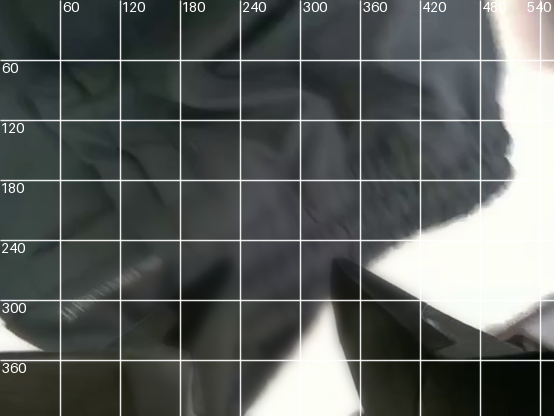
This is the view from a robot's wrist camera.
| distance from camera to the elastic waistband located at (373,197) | 8.6 in |
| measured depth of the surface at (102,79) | 6.3 in |
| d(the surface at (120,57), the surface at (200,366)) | 5.9 in |
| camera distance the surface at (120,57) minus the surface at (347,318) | 2.8 in |
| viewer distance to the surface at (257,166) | 7.4 in |
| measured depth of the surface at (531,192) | 13.5 in |
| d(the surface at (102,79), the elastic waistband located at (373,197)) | 6.0 in |
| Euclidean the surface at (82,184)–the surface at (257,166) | 3.3 in |
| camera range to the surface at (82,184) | 6.5 in |
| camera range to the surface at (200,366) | 2.4 in |
